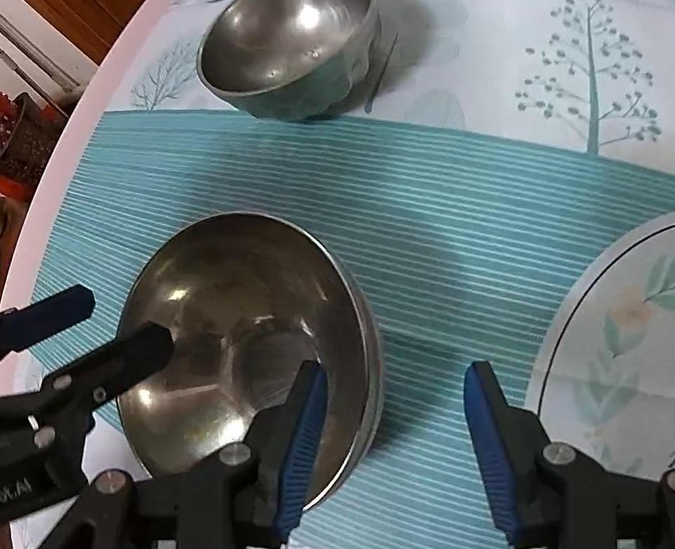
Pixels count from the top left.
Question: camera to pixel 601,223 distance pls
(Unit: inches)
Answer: 6.9 inches.

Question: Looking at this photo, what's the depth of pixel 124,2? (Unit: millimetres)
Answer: 983 millimetres.

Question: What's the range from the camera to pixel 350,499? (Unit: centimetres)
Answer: 18.6 centimetres.

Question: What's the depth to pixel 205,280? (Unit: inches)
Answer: 6.5 inches.

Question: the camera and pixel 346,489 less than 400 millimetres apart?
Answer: Yes.

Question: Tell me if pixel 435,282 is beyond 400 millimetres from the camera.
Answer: No.

